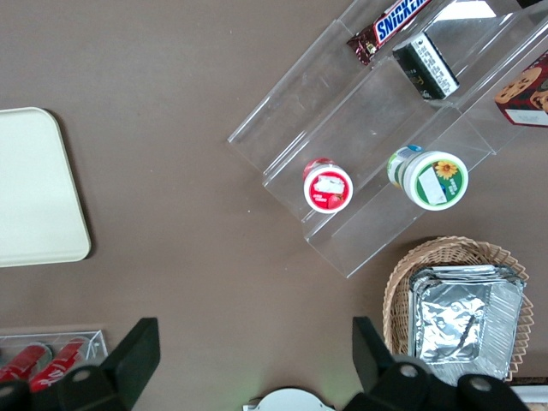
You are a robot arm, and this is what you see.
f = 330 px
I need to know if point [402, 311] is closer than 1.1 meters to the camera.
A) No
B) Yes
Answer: B) Yes
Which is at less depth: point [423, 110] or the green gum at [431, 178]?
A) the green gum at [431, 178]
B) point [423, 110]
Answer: A) the green gum at [431, 178]
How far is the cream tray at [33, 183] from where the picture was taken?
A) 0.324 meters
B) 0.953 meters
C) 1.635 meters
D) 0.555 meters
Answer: D) 0.555 meters
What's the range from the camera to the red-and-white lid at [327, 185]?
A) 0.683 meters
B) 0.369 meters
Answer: B) 0.369 meters
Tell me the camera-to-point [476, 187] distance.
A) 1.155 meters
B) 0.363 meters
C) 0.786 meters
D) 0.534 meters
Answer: D) 0.534 meters
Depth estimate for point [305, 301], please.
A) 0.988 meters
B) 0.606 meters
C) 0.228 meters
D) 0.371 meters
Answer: B) 0.606 meters
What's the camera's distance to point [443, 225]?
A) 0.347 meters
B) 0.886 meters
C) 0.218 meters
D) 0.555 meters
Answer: D) 0.555 meters
